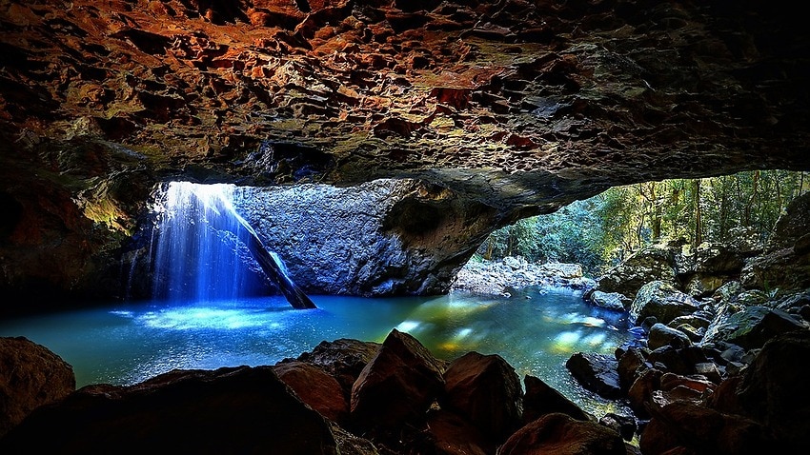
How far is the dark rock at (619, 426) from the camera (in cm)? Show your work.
Edge pixels: (604, 414), (635, 435)
True span ~ 33.6 cm
Apparent span = sqrt((635 - 604)**2 + (435 - 414)**2) = 37 px
Focal length ~ 380 px
Distance from the camera = focal length * true span / apparent span = 380 * 33.6 / 37 = 345.1 cm
